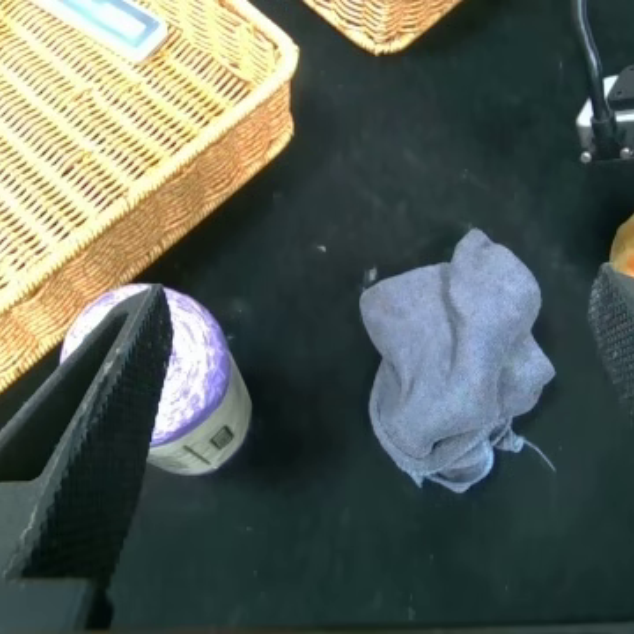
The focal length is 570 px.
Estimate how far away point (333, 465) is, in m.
0.307
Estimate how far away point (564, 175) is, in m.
0.388
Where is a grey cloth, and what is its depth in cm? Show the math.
Location: (448, 314)
Endpoints: (409, 274), (507, 449)
Span in the image = sqrt((507 - 409)^2 + (449 - 274)^2) = 201 px
Real span ≈ 11.2 cm
Distance from the camera = focal length * real span / span in the image = 570 * 11.2 / 201 = 31.8 cm
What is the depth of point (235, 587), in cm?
28.3
